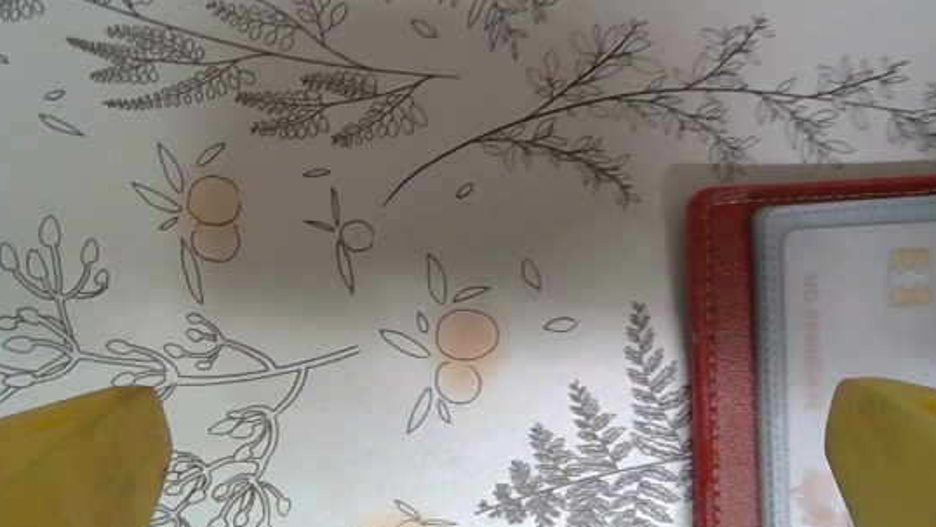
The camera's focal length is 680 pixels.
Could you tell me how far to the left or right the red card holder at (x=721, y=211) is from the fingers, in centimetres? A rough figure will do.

Right by 5 cm

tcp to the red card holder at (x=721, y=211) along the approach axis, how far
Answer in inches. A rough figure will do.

2 in

